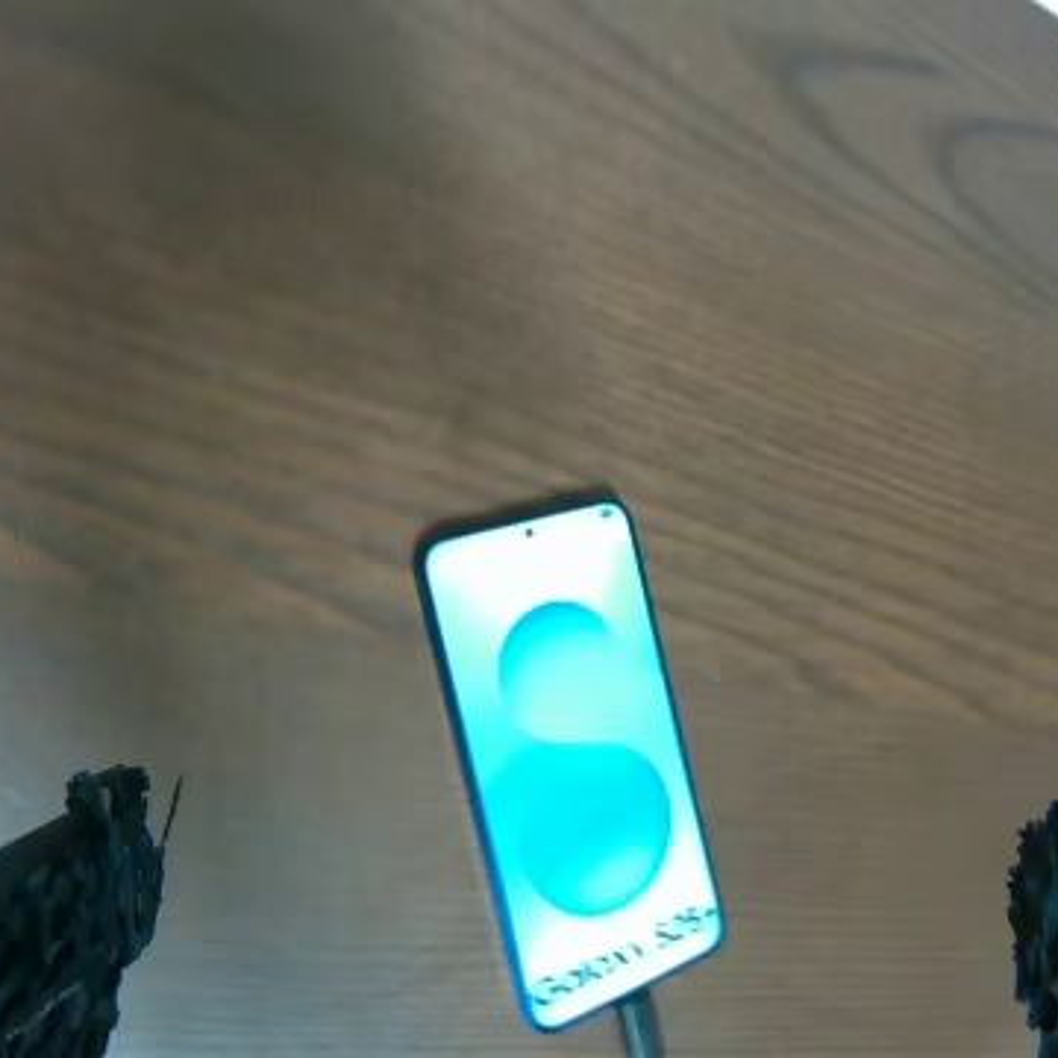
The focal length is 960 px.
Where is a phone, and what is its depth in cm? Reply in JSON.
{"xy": [530, 571], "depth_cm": 30.2}
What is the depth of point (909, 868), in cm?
37.6
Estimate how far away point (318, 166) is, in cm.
29.0
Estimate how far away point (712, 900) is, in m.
0.321
